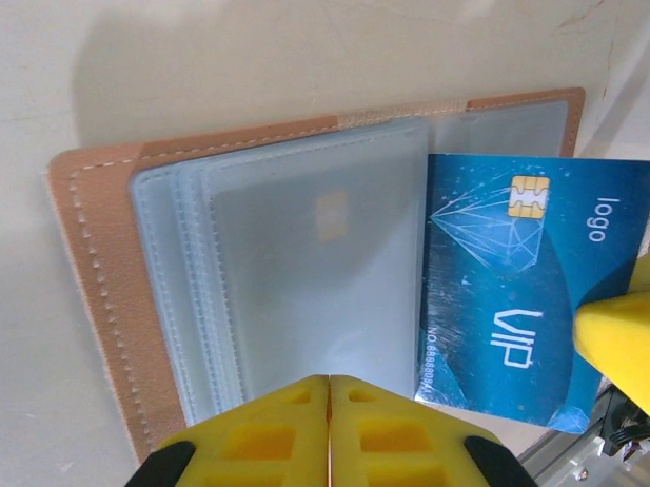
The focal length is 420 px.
farther from viewpoint the card holder located at [91, 285] vs the blue card located at [523, 295]	the blue card
farther from viewpoint the point at [26, 77] vs the point at [43, 458]	the point at [43, 458]
farther from viewpoint the point at [392, 138] vs the point at [486, 423]	the point at [486, 423]
the table located at [197, 53] camera depth	8 centimeters
Euclidean the table located at [197, 53]–the point at [211, 310]	5 centimeters
direct distance the card holder located at [91, 285]–the blue card located at [523, 295]	10 centimeters
the point at [211, 310] depth estimate	9 centimeters
the point at [264, 192] depth from viewpoint	9 centimeters
